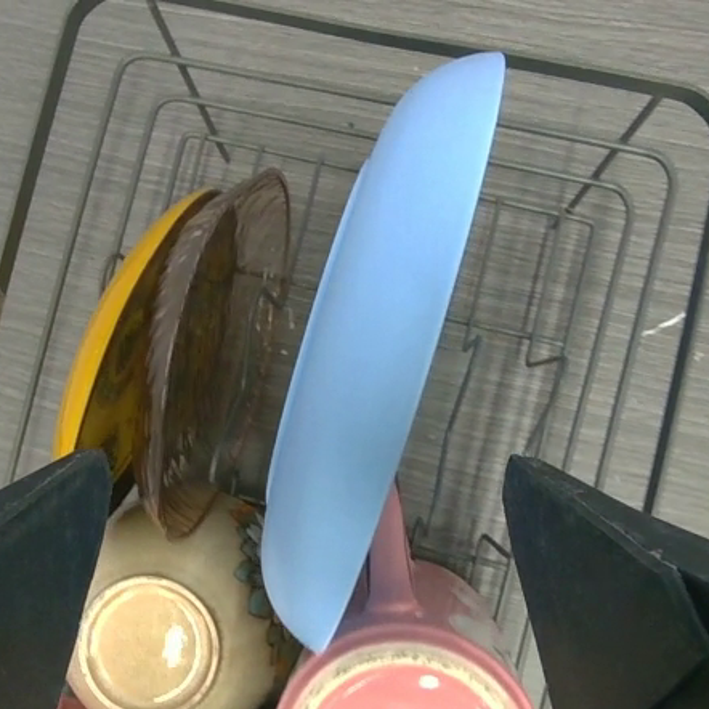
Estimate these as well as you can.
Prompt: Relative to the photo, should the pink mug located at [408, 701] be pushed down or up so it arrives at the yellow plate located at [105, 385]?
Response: Up.

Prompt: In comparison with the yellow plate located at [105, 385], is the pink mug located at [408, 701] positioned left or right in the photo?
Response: Right.

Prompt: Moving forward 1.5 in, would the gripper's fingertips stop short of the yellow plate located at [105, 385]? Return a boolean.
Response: True

